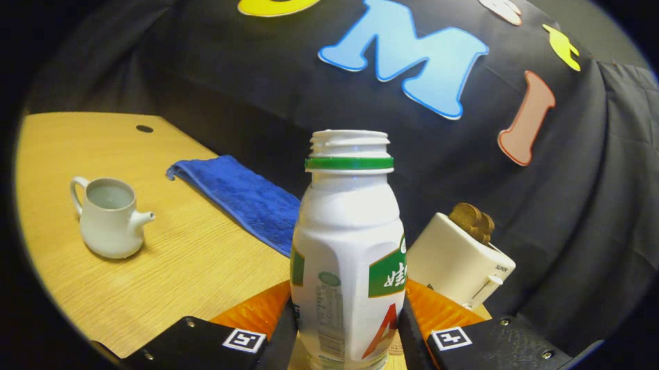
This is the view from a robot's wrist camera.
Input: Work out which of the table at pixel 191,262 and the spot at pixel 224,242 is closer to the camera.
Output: the table at pixel 191,262
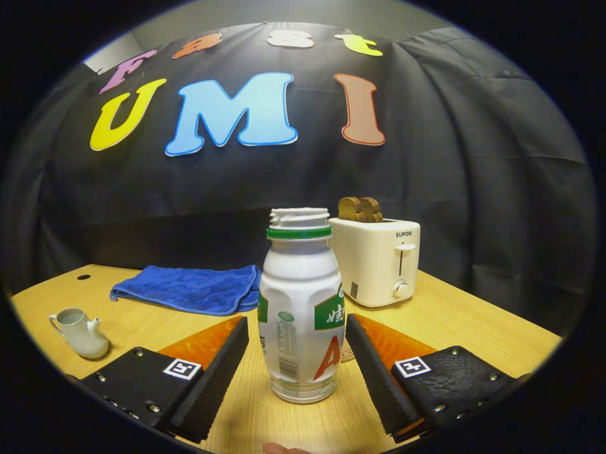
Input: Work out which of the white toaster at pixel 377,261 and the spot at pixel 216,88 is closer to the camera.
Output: the white toaster at pixel 377,261
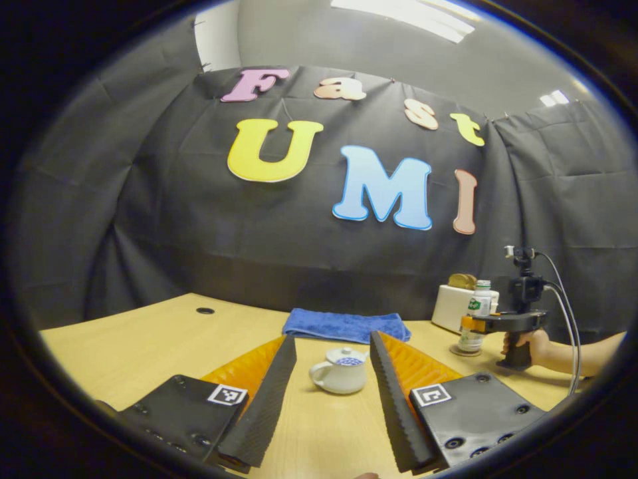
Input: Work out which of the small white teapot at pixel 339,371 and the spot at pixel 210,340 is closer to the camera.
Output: the small white teapot at pixel 339,371
